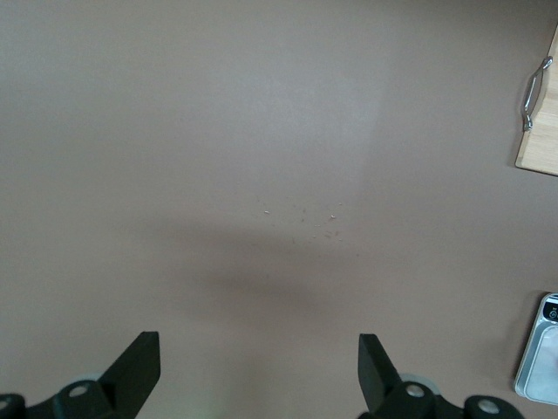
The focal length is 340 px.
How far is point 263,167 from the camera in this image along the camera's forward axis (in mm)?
572

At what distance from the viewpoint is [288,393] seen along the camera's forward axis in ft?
2.090

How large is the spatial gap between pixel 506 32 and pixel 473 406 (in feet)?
2.112

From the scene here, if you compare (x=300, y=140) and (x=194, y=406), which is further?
(x=194, y=406)

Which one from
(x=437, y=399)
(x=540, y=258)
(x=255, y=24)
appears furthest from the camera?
(x=540, y=258)

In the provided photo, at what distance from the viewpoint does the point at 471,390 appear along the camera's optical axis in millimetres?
638

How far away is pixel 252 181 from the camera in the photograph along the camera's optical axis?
575 millimetres

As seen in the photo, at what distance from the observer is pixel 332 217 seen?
586 mm

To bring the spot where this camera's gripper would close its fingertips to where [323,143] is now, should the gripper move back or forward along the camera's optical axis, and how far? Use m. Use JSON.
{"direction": "forward", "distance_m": 0.402}

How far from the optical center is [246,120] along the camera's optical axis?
1.835ft

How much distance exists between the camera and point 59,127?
56.0 cm

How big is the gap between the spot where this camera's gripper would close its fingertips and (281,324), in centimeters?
47.2

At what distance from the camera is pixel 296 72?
548 mm

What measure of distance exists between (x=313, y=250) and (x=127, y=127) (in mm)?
377

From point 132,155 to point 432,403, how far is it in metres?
0.575

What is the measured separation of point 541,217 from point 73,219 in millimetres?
819

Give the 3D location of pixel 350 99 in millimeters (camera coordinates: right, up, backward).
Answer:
(114, 188, -555)

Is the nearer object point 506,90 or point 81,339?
point 506,90

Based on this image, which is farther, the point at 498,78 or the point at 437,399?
the point at 498,78

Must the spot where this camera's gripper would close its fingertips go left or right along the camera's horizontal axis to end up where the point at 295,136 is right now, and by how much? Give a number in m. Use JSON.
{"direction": "right", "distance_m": 0.033}

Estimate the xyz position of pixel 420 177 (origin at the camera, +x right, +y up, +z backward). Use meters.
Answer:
(0.238, 0.061, -0.576)

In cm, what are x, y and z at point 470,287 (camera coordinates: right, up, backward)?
(34.1, -13.4, -60.7)

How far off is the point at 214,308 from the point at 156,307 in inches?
4.11

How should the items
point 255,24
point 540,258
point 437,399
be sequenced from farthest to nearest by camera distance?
point 540,258 → point 255,24 → point 437,399

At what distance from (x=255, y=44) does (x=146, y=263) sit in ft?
1.360

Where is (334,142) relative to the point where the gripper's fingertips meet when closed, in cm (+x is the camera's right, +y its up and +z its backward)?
(9.8, 18.0, -40.2)

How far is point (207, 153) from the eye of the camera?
567 millimetres
